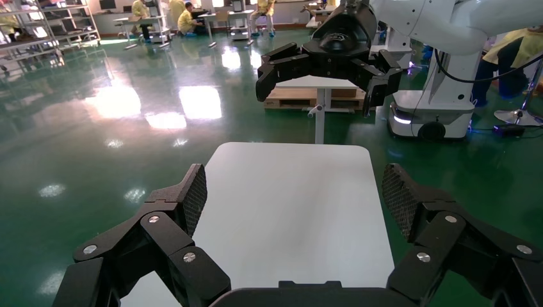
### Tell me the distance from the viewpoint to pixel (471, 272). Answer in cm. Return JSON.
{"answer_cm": 10.0}

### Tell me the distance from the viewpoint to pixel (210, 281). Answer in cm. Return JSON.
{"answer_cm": 7.8}

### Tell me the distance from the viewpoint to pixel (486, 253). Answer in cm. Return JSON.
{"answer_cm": 9.4}

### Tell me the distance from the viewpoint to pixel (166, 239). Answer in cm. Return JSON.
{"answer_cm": 9.6}

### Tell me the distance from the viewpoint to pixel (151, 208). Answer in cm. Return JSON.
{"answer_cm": 11.7}

